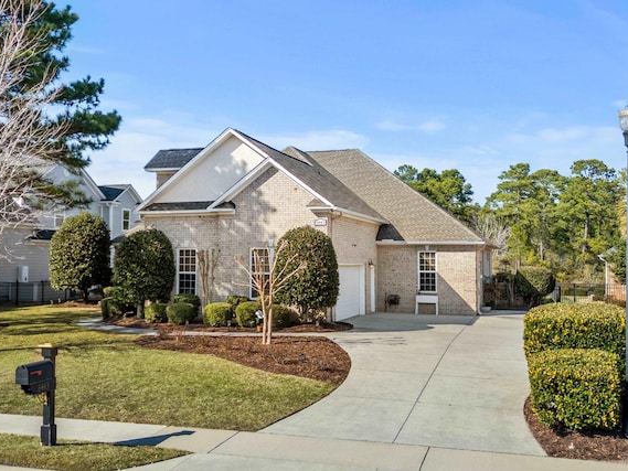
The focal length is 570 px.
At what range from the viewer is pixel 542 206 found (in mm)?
53471

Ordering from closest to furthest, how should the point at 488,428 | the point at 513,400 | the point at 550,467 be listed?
1. the point at 550,467
2. the point at 488,428
3. the point at 513,400

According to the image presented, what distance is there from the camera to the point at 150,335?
16337mm

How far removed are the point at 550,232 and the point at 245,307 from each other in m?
42.1

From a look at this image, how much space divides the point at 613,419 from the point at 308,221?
42.0 feet

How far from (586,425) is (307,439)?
367 centimetres

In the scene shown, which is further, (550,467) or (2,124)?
(2,124)

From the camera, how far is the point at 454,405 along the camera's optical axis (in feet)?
31.1

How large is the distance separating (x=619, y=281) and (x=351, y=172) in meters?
13.7

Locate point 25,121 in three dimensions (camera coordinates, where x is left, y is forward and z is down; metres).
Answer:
(7.18, 13.98, -2.83)

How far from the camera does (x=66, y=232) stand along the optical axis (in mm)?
26397

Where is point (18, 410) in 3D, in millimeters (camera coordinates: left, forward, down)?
(4803, 9107, 2849)

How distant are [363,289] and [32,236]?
62.9 ft

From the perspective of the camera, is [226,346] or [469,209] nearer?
[226,346]

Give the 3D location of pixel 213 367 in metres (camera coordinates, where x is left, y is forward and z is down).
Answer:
(2.10, 11.78, 2.76)

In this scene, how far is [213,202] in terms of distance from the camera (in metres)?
20.6

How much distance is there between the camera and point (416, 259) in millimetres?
23819

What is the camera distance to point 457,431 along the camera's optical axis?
8.09 m

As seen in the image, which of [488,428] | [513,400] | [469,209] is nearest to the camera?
[488,428]

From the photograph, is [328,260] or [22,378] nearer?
[22,378]

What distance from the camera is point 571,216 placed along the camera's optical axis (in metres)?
52.1

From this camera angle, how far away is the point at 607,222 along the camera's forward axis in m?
51.7

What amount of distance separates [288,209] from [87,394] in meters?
10.8
